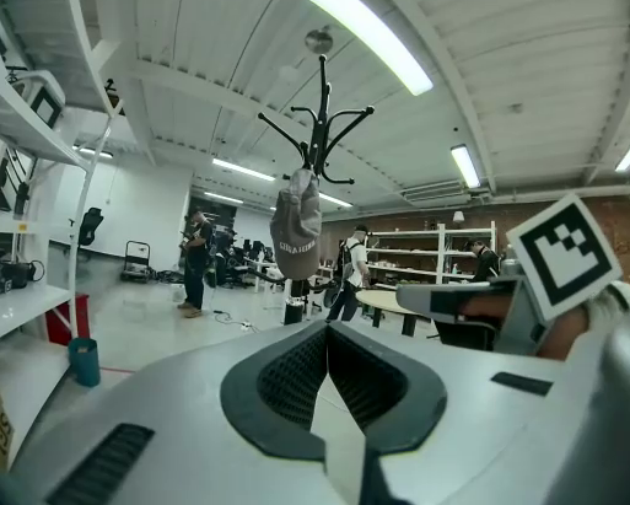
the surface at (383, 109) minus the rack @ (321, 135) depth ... 3.9 ft.
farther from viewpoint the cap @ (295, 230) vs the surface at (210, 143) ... The surface at (210, 143).
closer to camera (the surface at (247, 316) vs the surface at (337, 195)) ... The surface at (247, 316).
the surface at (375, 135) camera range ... 7.2 ft.
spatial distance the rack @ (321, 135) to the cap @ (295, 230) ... 1.1 ft.
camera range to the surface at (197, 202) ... 14.8 ft.
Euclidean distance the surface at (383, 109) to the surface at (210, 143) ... 9.9 ft.
